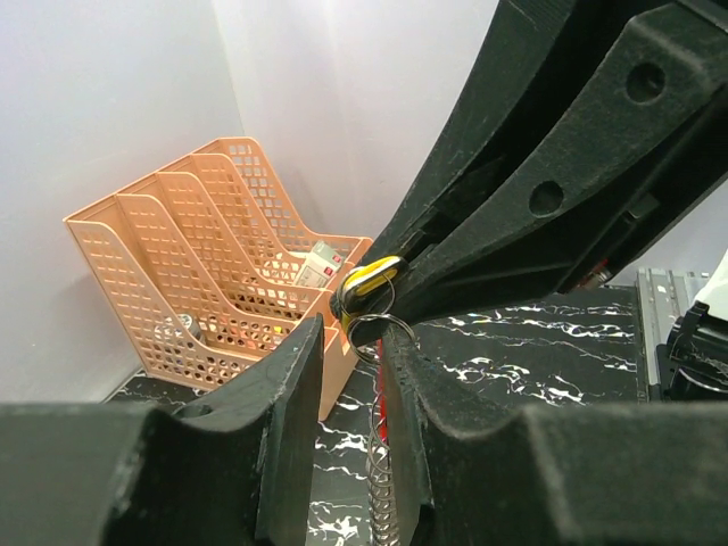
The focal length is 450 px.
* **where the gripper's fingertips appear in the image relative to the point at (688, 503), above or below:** above
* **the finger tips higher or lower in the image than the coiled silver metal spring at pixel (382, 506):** higher
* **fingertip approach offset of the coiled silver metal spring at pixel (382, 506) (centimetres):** 3
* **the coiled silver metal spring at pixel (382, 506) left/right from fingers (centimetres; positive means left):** -3
